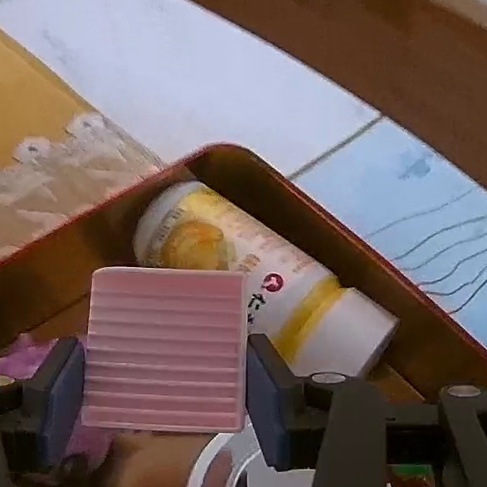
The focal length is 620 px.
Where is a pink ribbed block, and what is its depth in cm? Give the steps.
Pixel: (166, 348)
Endpoints: (162, 429), (169, 269)
Size in the image = √((169 - 162)² + (429 - 269)²) = 160 px
Real size ≈ 4.0 cm
Depth = focal length · real size / size in the image = 620 · 4.0 / 160 = 15.5 cm
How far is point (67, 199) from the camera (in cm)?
31.7
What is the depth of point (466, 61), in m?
1.625
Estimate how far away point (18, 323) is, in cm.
24.3
